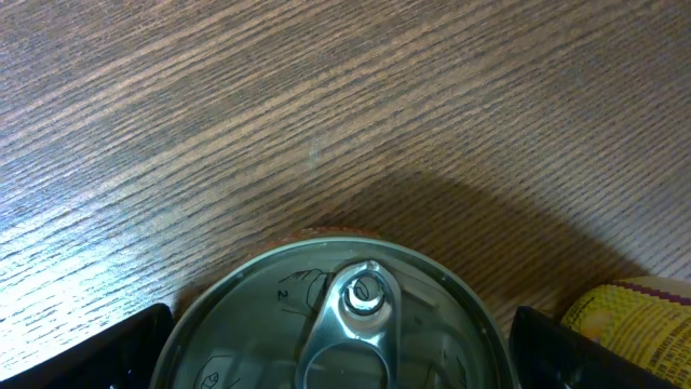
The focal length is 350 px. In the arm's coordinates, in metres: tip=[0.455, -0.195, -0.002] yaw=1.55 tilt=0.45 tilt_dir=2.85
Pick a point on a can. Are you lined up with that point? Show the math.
Can: pixel (341, 312)
Where the gripper would land: (341, 322)
Offset right in the picture ≈ -0.002 m
Offset up in the picture ≈ 0.008 m
Picture right, in the arm's axes = (cos(yaw), sin(yaw)) = (cos(1.55), sin(1.55)) = (0.021, 1.000)
Picture up, in the arm's axes = (-sin(yaw), cos(yaw)) = (-1.000, 0.021)
Move = offset right × picture right + offset up × picture up = -0.002 × (0.021, 1.000) + 0.008 × (-1.000, 0.021) = (-0.008, -0.002) m
Target = tip + move = (0.455, -0.195) + (-0.008, -0.002) = (0.447, -0.197) m
Distance to move = √((-0.008)² + (-0.002)²) = 0.008 m
Lined up (within 0.02 m)? 0.008 < 0.02, so yes
